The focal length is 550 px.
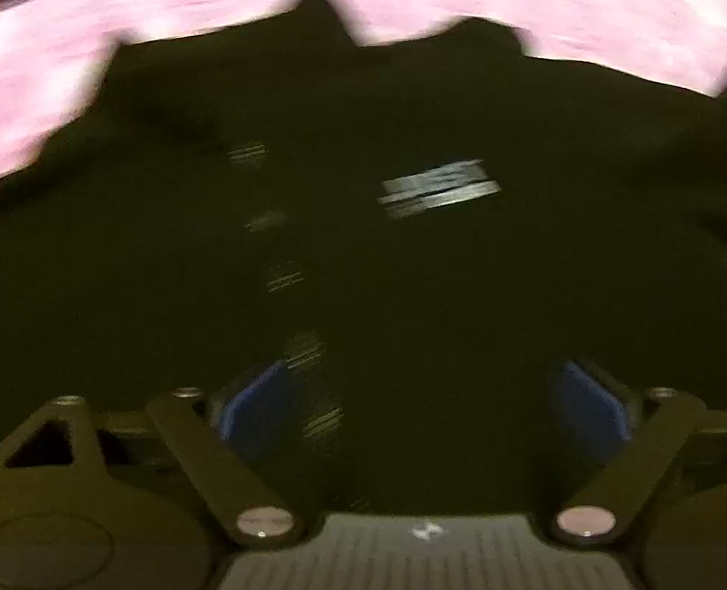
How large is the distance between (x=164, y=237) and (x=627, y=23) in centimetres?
42.3

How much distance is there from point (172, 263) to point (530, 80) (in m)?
0.258

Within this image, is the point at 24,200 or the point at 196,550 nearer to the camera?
the point at 196,550

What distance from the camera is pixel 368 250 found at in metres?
0.279

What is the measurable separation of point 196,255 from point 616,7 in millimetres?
428

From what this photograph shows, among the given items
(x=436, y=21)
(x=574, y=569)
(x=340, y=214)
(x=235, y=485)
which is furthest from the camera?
(x=436, y=21)

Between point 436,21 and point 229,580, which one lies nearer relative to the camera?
point 229,580

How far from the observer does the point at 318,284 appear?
0.876 feet

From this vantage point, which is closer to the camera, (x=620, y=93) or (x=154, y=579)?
(x=154, y=579)

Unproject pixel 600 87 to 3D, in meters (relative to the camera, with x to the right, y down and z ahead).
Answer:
(0.164, -0.145, 0.339)

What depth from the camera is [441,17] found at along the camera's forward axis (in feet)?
1.325

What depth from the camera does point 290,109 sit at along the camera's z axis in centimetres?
32.5

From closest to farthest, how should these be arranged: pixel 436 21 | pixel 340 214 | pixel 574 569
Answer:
pixel 574 569 → pixel 340 214 → pixel 436 21

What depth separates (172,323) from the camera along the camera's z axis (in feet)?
0.828

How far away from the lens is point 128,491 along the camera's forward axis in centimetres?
7.0

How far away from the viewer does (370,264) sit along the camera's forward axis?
0.274 m

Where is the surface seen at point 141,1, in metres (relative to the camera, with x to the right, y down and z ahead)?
(-0.213, -0.261, 0.422)

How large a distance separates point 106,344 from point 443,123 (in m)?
0.230

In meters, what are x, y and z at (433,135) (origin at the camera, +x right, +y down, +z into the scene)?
(0.041, -0.095, 0.318)

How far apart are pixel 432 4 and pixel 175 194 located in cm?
27.6

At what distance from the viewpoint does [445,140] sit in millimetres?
317

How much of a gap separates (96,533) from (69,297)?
23.3 cm

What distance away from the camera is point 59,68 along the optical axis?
1.272 feet
